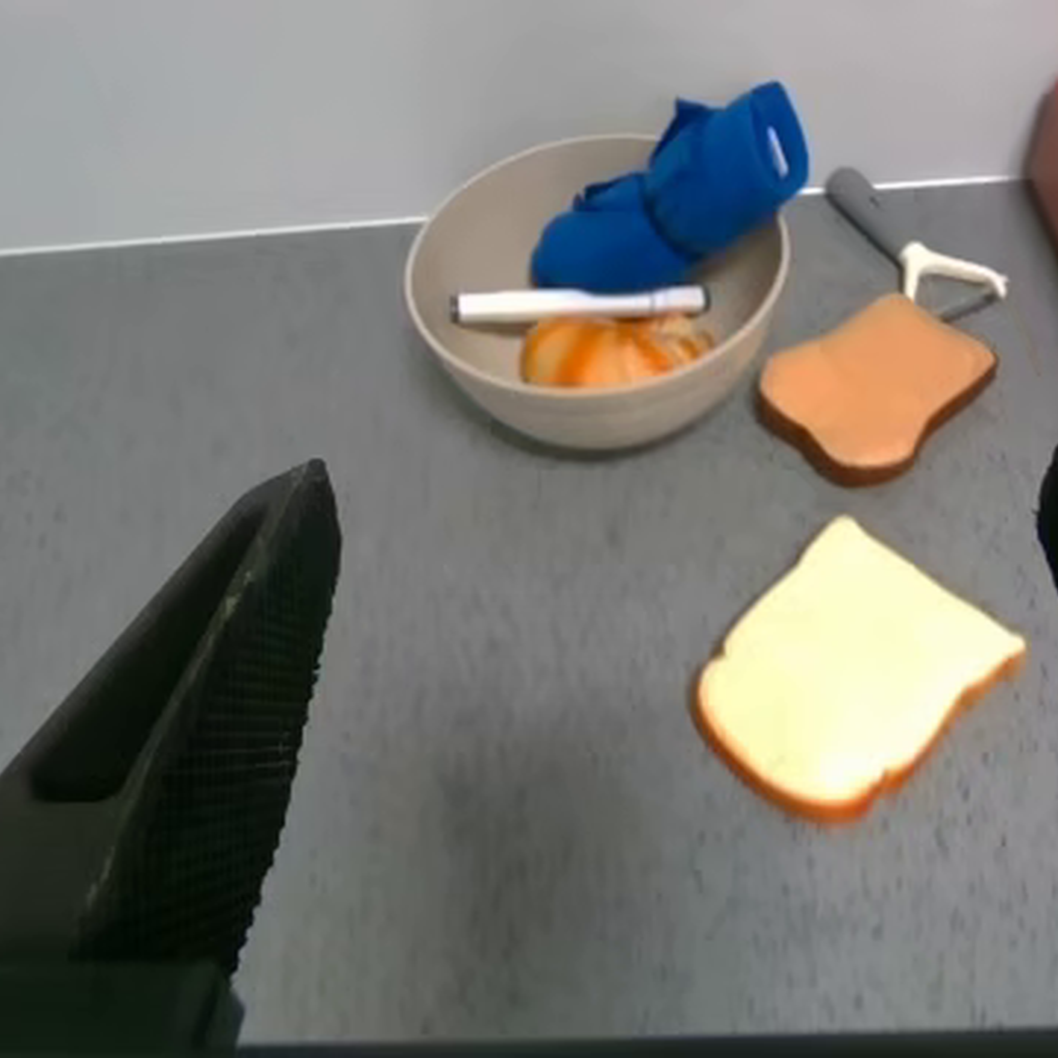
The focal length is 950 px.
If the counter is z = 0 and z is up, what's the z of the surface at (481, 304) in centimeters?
It's 6.1 cm up.

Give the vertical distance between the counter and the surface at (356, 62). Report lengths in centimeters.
It's 11.5 cm up.

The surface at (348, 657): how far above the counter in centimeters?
Its height is 0.0 cm.

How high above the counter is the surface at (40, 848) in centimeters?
It's 35.8 cm up.

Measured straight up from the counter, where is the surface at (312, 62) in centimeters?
It's 11.7 cm up.

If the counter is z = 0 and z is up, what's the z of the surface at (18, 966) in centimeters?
Its height is 36.2 cm.

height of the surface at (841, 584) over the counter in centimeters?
It's 1.9 cm up.

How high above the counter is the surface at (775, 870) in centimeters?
Its height is 0.0 cm.

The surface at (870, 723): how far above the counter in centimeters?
It's 2.0 cm up.

